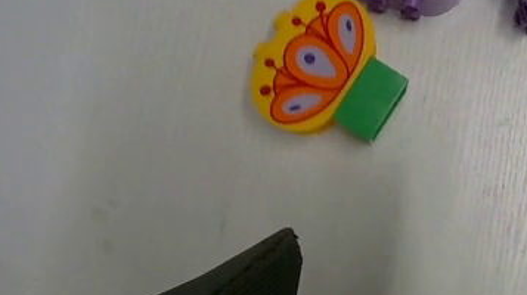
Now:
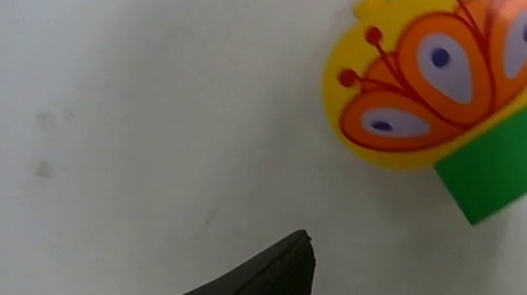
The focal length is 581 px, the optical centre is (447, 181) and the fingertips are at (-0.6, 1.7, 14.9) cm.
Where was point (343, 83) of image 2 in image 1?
[264, 94]
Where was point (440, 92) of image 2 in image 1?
[317, 76]
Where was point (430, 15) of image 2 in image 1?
[294, 39]
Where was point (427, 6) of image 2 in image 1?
[290, 35]
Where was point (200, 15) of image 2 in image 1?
[168, 103]
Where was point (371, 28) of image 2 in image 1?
[266, 59]
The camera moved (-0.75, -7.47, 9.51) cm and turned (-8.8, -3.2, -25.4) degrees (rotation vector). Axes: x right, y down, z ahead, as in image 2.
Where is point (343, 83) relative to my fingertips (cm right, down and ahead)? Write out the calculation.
In image 1: (264, 94)
Lens distortion: small
Corrected for the turn = (264, 94) rotated by (8.8, 3.2, 25.4) degrees = (367, -62)
Disparity in y = -62 − 83 = -145 px
Pixels from centre = -62 − 181 = -243 px
Depth = (focal length × move down − pixels from centre × move ahead) ÷ disparity = (581 × (-7.47) − (-243) × 9.51) ÷ (-145) = (-4340.07 − (-2310.93)) ÷ (-145) = -2029.14 ÷ (-145) = 14.0 cm
Right of the camera = (x − centre x) × depth ÷ focal length = (343 − 447) × 14.0 ÷ 581 = -2.5 cm
Down from the camera = (y − centre y) × depth ÷ focal length = (83 − 181) × 14.0 ÷ 581 = -2.4 cm
Offset = (right, down, depth) − fingertips = (-2.5, -2.4, 14.0) − (-0.6, 1.7, 14.9) = (-1.9, -4.1, -0.9) cm
Between the fingers? no
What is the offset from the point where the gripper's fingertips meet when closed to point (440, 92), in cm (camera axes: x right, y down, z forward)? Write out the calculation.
In image 1: (317, 76)
Lens distortion: small
Corrected for the turn = (317, 76) rotated by (8.8, 3.2, 25.4) degrees = (424, -57)
Disparity in y = -57 − 92 = -149 px
Pixels from centre = -57 − 181 = -238 px
Depth = (focal length × move down − pixels from centre × move ahead) ÷ disparity = (581 × (-7.47) − (-238) × 9.51) ÷ (-149) = (-4340.07 − (-2263.38)) ÷ (-149) = -2076.69 ÷ (-149) = 13.9 cm
Right of the camera = (x − centre x) × depth ÷ focal length = (440 − 447) × 13.9 ÷ 581 = -0.2 cm
Down from the camera = (y − centre y) × depth ÷ focal length = (92 − 181) × 13.9 ÷ 581 = -2.1 cm
Offset = (right, down, depth) − fingertips = (-0.2, -2.1, 13.9) − (-0.6, 1.7, 14.9) = (0.4, -3.8, -1.0) cm
Between the fingers? no
